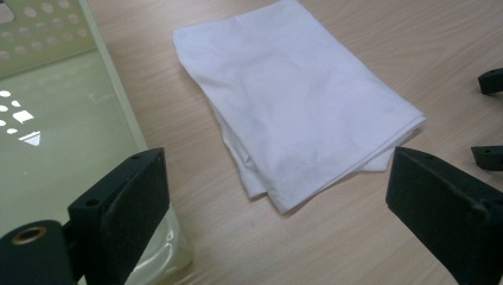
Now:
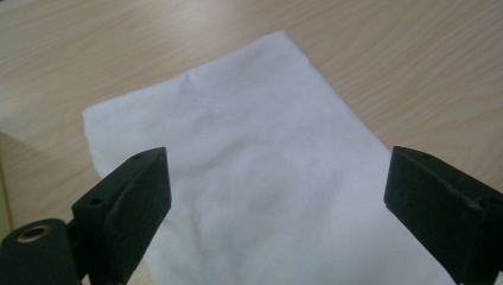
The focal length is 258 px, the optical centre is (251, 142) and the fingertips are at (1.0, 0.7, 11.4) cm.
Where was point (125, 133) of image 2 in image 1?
[198, 43]
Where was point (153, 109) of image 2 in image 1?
[215, 32]
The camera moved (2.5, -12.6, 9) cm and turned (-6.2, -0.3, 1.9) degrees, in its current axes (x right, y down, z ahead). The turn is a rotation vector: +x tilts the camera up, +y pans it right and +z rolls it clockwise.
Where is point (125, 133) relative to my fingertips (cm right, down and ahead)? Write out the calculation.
Same point in image 1: (198, 43)
Lens distortion: small
Corrected for the turn = (198, 43) rotated by (6.2, 0.3, -1.9) degrees = (193, 12)
Shift in y = 12 - 133 = -121 px
Pixels from centre = 12 - 142 = -130 px
Depth = (focal length * move down - pixels from centre * move ahead) / shift = (258 * (-12.6) - (-130) * 9) / (-121) = (-3250.8 - (-1170)) / (-121) = -2080.8 / (-121) = 17.2 cm
Right of the camera = (x - centre x) * depth / focal length = (125 - 251) * 17.2 / 258 = -8.4 cm
Down from the camera = (y - centre y) * depth / focal length = (133 - 142) * 17.2 / 258 = -0.6 cm
From the fingertips = (right, down, depth) - fingertips = (-8.4, -0.6, 17.2) - (1.0, 0.7, 11.4) = (-9.4, -1.3, 5.8) cm
Is that point where the fingertips would close? no
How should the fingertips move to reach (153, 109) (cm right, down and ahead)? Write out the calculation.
Same point in image 1: (215, 32)
Lens distortion: small
Corrected for the turn = (215, 32) rotated by (6.2, 0.3, -1.9) degrees = (210, -1)
Shift in y = -1 - 109 = -110 px
Pixels from centre = -1 - 142 = -143 px
Depth = (focal length * move down - pixels from centre * move ahead) / shift = (258 * (-12.6) - (-143) * 9) / (-110) = (-3250.8 - (-1287)) / (-110) = -1963.8 / (-110) = 17.9 cm
Right of the camera = (x - centre x) * depth / focal length = (153 - 251) * 17.9 / 258 = -6.8 cm
Down from the camera = (y - centre y) * depth / focal length = (109 - 142) * 17.9 / 258 = -2.3 cm
From the fingertips = (right, down, depth) - fingertips = (-6.8, -2.3, 17.9) - (1.0, 0.7, 11.4) = (-7.8, -3.0, 6.5) cm
Is that point where the fingertips would close? no
